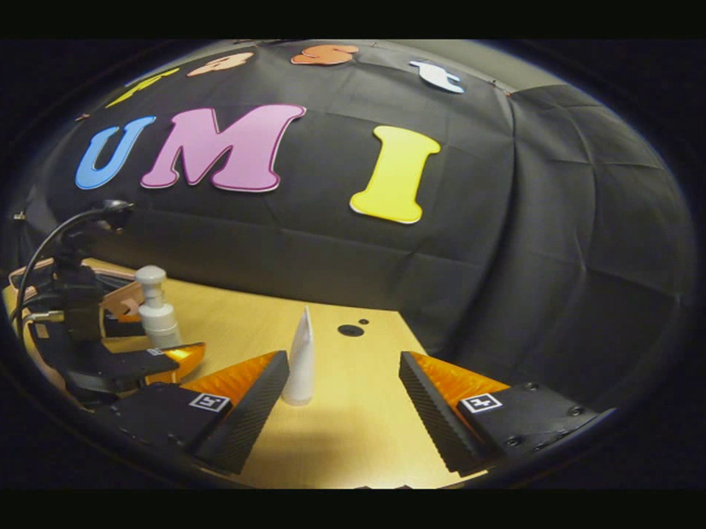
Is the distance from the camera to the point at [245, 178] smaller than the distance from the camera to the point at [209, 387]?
No.
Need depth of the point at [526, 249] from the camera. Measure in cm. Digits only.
53.3
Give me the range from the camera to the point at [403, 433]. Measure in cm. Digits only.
21.3
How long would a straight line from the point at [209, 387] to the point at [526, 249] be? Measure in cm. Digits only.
73.4
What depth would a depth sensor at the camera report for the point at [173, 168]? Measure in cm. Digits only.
37.7
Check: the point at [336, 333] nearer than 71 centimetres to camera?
Yes.
